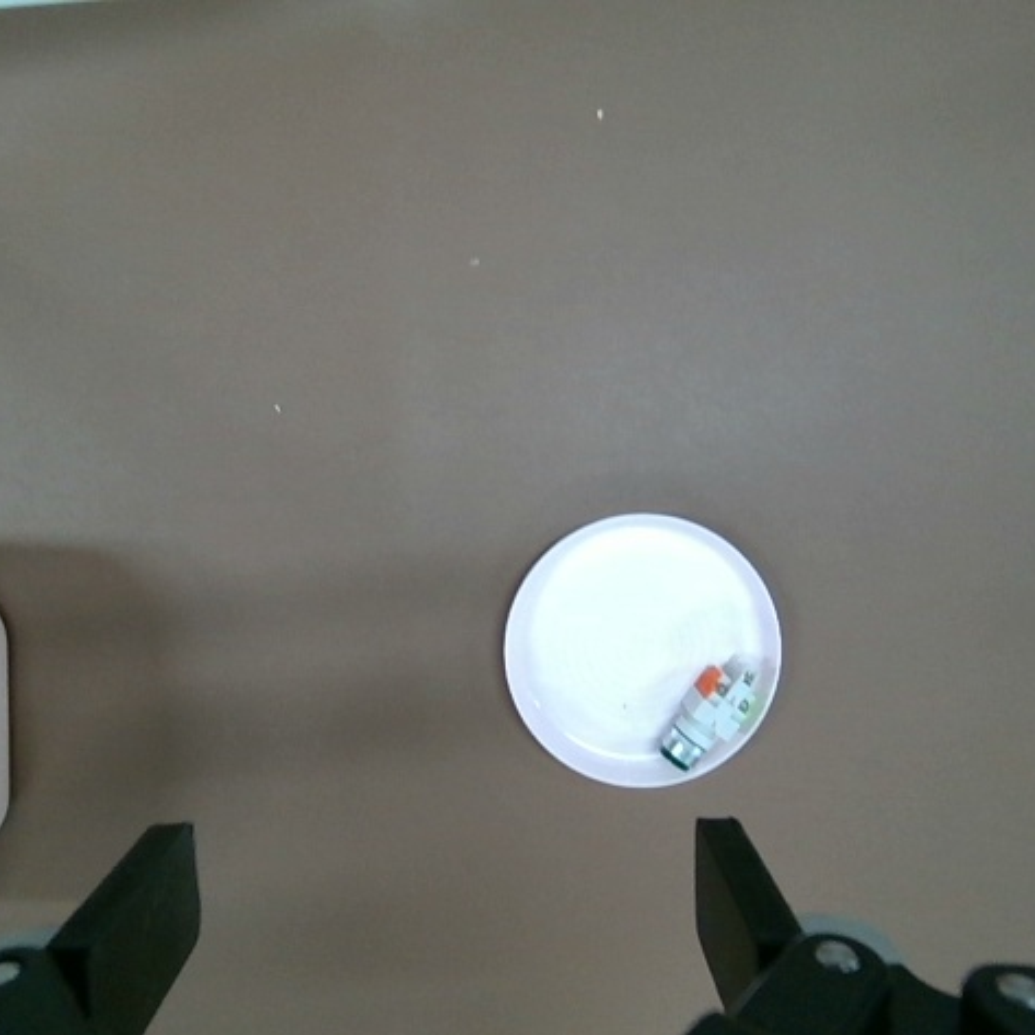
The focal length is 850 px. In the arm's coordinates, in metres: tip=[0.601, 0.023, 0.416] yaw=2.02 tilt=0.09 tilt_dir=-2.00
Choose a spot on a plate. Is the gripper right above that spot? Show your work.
Plate: at (640, 600)
Where the gripper would land: (516, 587)
Offset right in the image ≈ 0.084 m
Offset up in the image ≈ -0.010 m
Image right, in the arm's axes = (cos(yaw), sin(yaw)) = (cos(2.02), sin(2.02)) = (-0.434, 0.901)
Image up, in the arm's axes = (-sin(yaw), cos(yaw)) = (-0.901, -0.434)
Move = offset right * image right + offset up * image up = 0.084 * (-0.434, 0.901) + (-0.010) * (-0.901, -0.434) = (-0.027, 0.080) m
Goal = tip + move = (0.601, 0.023) + (-0.027, 0.080) = (0.574, 0.103) m
Distance to move = sqrt((-0.027)^2 + 0.080^2) = 0.084 m
Lined up (within 0.02 m)? 0.084 >= 0.02, so no
